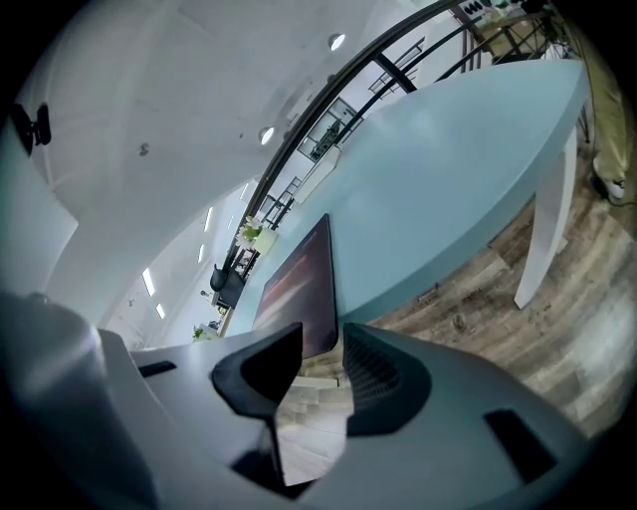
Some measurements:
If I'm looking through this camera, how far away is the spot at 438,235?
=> Roughly 70 millimeters
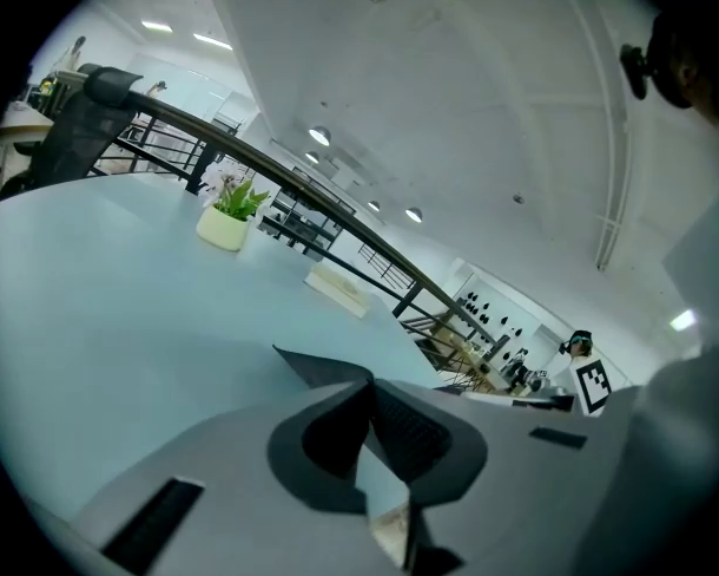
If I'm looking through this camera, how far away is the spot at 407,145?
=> Roughly 3520 millimeters
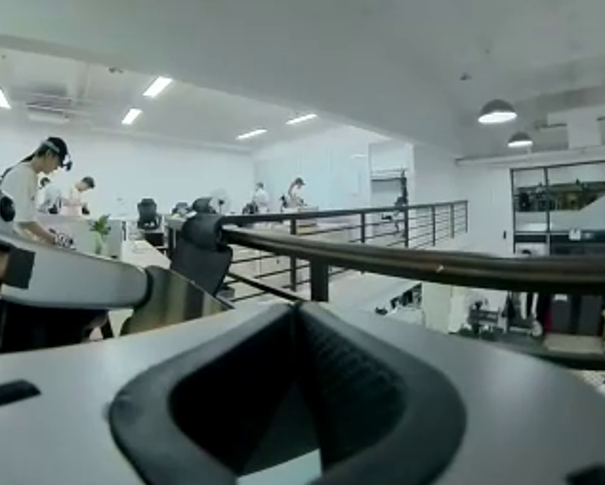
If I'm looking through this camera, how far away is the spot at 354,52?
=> Roughly 3150 millimeters
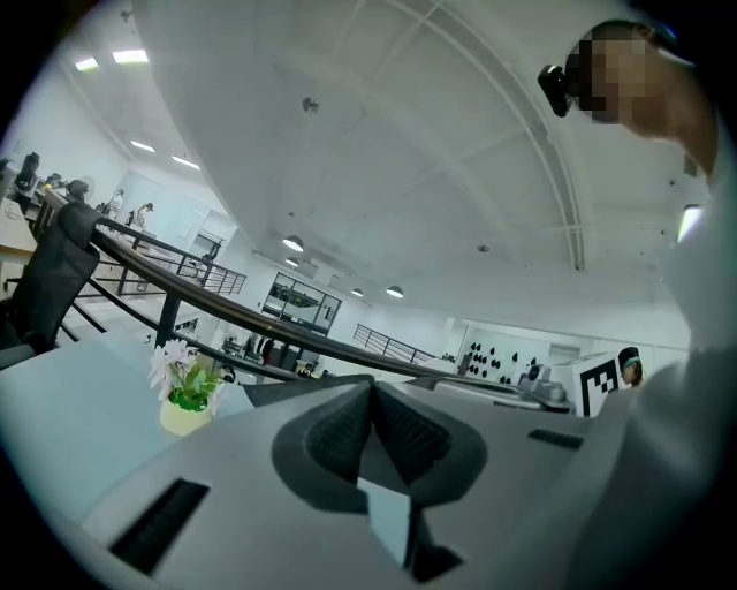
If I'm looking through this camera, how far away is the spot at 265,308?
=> Roughly 6659 millimeters
